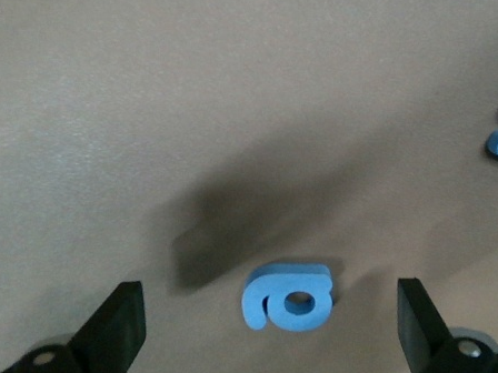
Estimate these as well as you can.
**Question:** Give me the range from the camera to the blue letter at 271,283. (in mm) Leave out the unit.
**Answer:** 153

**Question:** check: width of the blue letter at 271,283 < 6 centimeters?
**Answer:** Yes.

